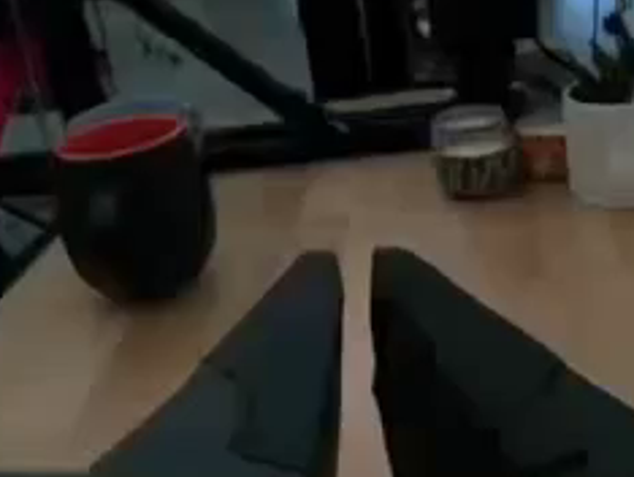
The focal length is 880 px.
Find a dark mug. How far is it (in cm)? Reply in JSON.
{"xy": [134, 180], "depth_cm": 55.6}
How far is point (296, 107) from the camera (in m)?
0.799
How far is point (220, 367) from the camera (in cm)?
7.2
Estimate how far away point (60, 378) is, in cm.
51.6
